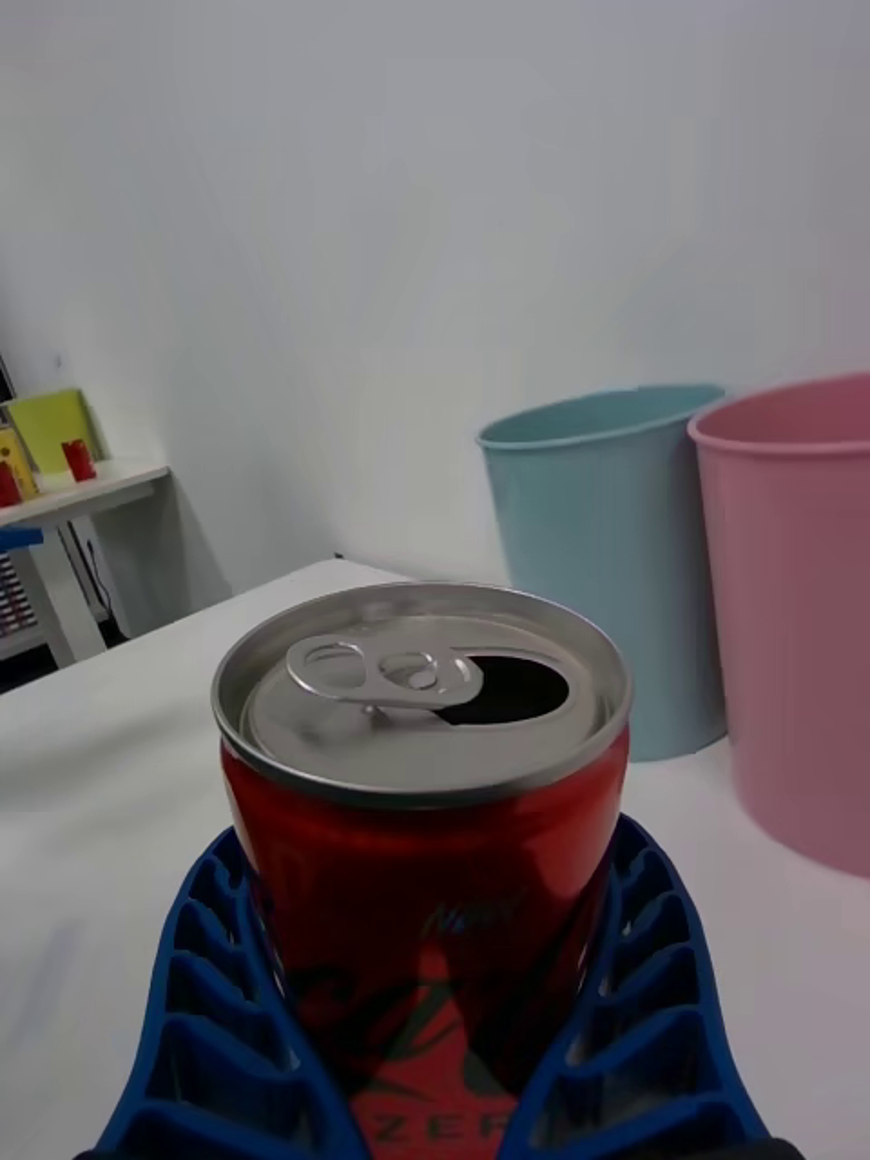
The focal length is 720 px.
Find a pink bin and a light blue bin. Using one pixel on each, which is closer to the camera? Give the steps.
Pink bin: pixel (787, 497), depth ≈ 30.1 cm
Light blue bin: pixel (611, 510), depth ≈ 40.8 cm
Comparison: 30.1 < 40.8
Closer: pink bin
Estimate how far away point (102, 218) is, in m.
1.33
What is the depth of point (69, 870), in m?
0.49
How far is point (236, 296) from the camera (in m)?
1.01
